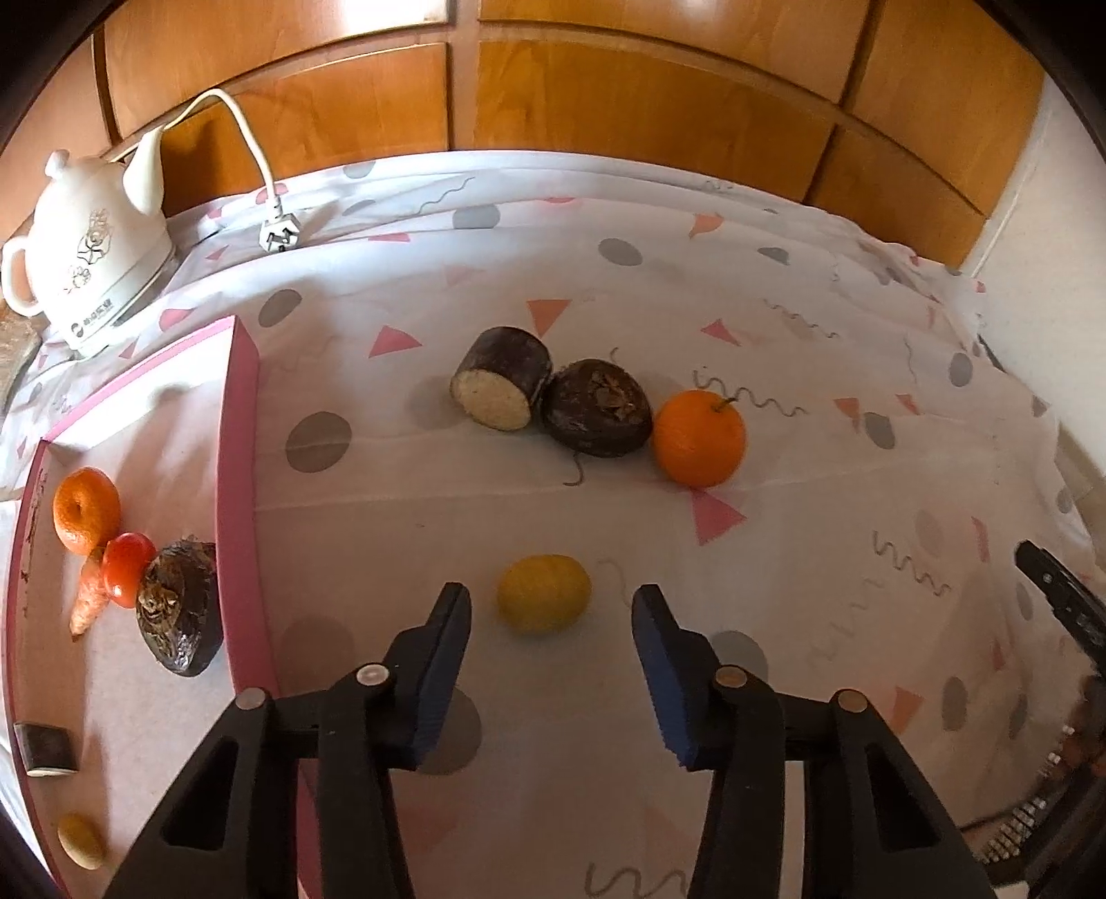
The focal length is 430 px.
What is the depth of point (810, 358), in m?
0.229
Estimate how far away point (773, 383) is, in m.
0.211
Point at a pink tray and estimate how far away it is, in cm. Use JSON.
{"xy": [239, 498], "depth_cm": 12.6}
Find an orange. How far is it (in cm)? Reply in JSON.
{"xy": [700, 438], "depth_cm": 14.8}
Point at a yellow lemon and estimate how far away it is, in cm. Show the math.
Position in the image: (545, 593)
Edge pixels: (495, 599), (592, 590)
Size in the image = √((592 - 495)² + (599 - 590)²) = 97 px
Physical size ≈ 3.0 cm
Depth = focal length · physical size / size in the image = 430 · 3.0 / 97 = 13.3 cm
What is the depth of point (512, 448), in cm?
16.9
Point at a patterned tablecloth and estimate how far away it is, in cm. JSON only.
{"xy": [795, 485], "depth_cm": 17.7}
